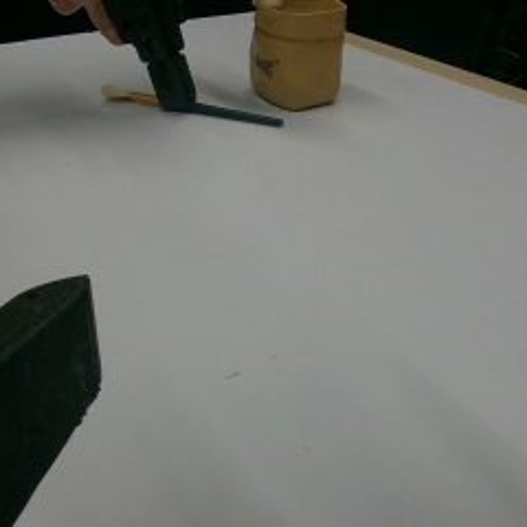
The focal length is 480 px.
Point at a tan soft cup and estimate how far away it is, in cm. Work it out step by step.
Pixel: (297, 49)
Edge pixels: (251, 54), (341, 54)
Size in pixels = 341 - 251 = 90 px
Physical size: about 7.5 cm
Depth = focal length * physical size / size in pixels = 480 * 7.5 / 90 = 40.0 cm
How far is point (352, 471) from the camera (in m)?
0.160
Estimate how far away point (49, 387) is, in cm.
7.2
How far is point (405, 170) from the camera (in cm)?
32.8
